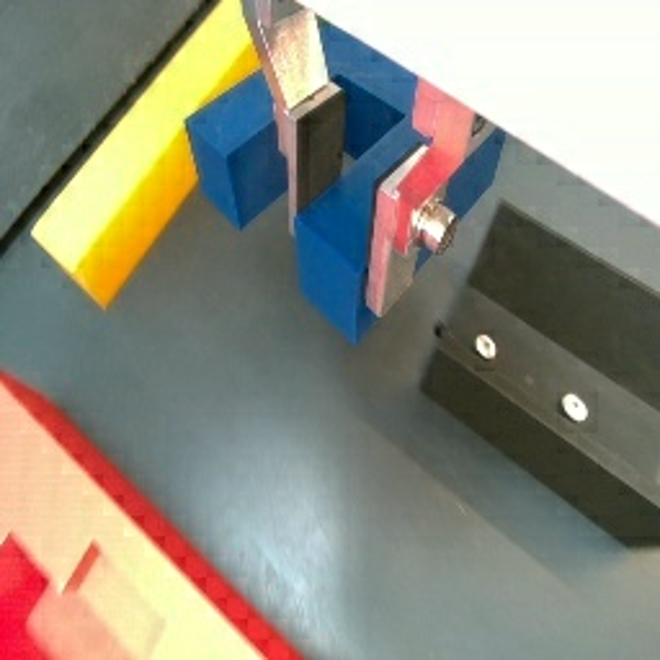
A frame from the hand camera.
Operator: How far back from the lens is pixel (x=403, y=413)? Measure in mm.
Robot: 227 mm.
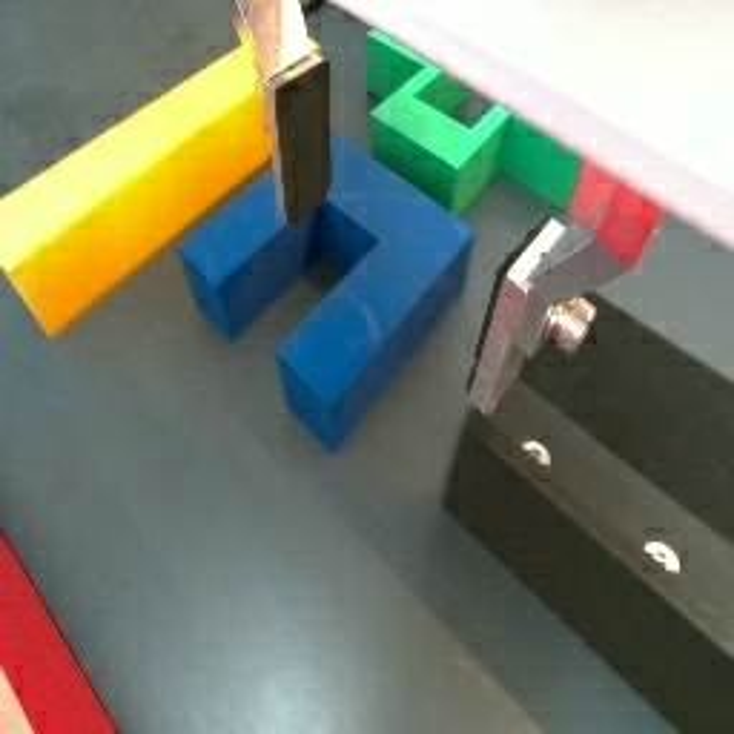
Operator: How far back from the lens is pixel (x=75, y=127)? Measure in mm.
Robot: 278 mm.
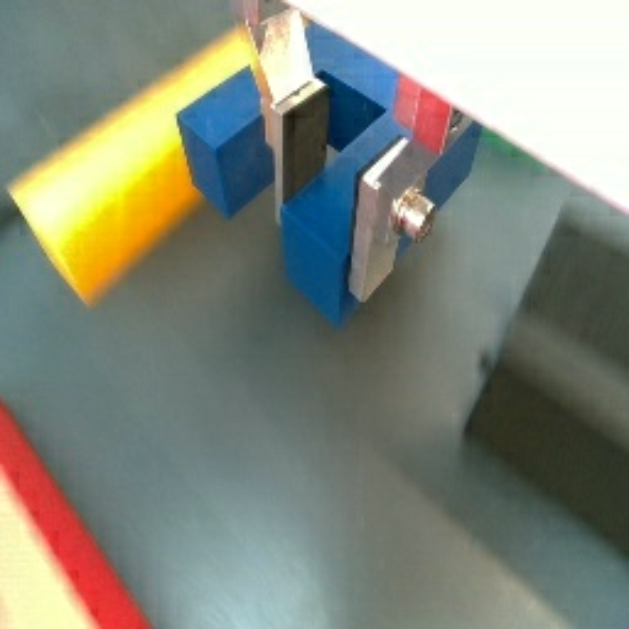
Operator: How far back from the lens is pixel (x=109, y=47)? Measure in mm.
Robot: 273 mm.
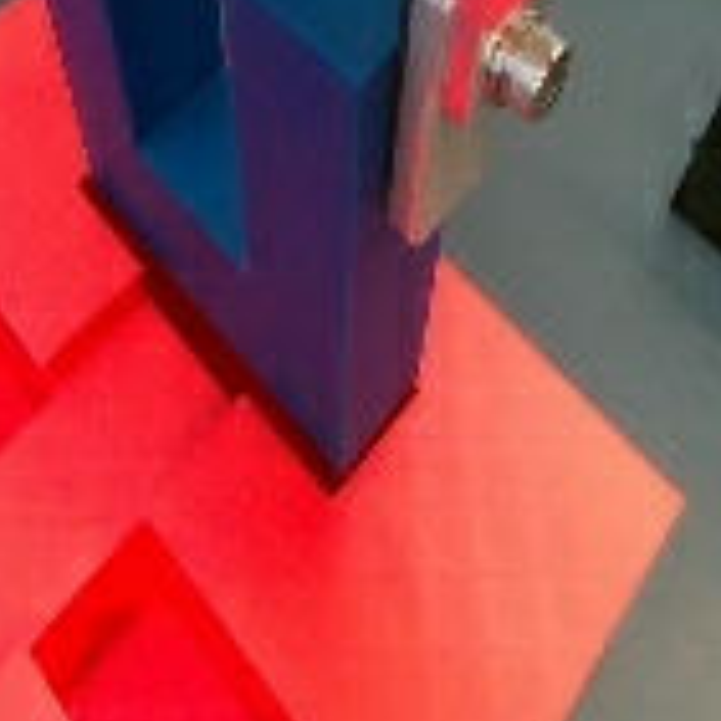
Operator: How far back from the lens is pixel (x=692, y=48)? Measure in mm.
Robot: 360 mm.
